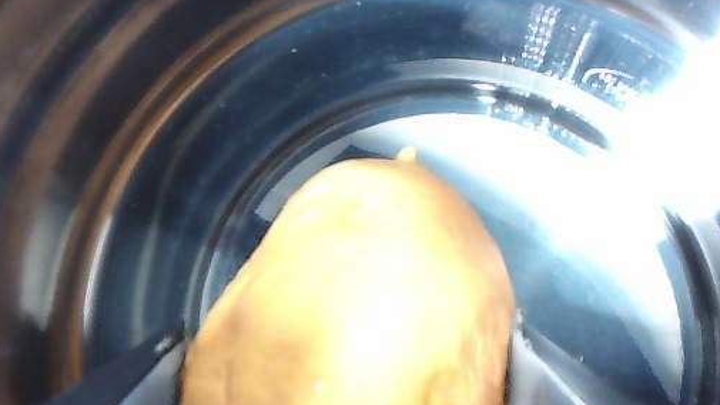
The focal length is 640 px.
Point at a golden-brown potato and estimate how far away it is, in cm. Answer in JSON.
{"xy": [347, 357], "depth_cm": 10.5}
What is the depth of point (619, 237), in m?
0.174
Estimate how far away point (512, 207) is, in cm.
18.0
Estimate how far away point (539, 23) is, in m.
0.156
